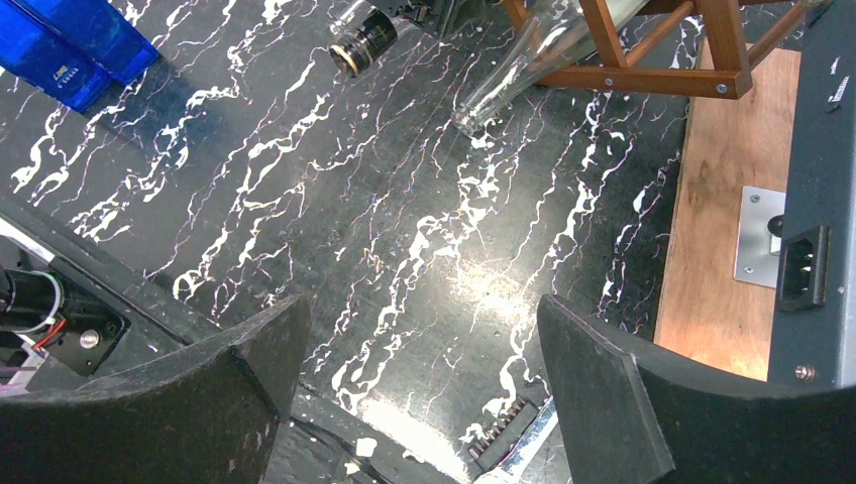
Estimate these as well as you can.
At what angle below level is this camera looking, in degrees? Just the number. 76
